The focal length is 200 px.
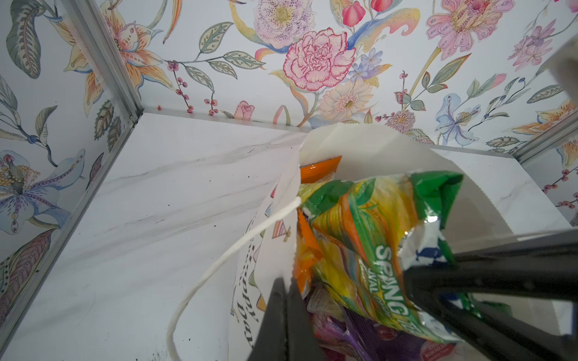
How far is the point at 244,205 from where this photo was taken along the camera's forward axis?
15.92 inches

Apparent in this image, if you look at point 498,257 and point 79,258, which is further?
point 79,258

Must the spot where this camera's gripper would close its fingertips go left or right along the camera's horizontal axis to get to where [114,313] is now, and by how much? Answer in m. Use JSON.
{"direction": "left", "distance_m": 0.240}

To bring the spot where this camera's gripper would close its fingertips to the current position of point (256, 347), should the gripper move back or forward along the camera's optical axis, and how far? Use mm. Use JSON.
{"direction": "back", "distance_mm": 35}

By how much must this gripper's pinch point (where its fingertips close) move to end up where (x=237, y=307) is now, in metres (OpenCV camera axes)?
(-0.032, 0.031, 0.038)

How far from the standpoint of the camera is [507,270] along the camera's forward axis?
79 millimetres

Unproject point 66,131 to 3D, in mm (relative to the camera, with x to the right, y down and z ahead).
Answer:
(-396, -75, 362)

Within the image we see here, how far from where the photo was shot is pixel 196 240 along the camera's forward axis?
0.352 m

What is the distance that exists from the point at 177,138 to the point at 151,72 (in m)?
0.149

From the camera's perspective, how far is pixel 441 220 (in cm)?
9.8

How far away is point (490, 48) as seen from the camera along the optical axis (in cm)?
44.9

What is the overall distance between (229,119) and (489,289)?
0.550 meters

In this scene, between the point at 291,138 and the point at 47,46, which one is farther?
the point at 291,138

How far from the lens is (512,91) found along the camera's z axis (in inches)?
20.94

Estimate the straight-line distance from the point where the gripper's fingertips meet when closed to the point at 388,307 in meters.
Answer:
0.067

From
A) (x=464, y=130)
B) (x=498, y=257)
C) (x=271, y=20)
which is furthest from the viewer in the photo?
(x=464, y=130)

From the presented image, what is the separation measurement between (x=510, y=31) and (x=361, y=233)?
24.22 inches

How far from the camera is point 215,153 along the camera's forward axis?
18.20 inches

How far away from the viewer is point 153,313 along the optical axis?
0.948 feet

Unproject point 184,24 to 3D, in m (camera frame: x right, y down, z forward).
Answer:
(-0.198, -0.276, 0.393)

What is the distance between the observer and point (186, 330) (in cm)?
28.5

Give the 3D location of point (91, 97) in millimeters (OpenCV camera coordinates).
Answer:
(-393, -148, 407)

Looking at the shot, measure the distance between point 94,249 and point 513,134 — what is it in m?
1.101

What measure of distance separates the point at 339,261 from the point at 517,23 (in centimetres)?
62.3

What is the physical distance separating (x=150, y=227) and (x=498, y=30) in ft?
2.554

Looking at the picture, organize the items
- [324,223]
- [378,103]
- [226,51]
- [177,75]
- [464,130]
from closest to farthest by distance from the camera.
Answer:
[324,223]
[226,51]
[177,75]
[378,103]
[464,130]

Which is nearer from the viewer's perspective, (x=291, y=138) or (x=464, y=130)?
(x=291, y=138)
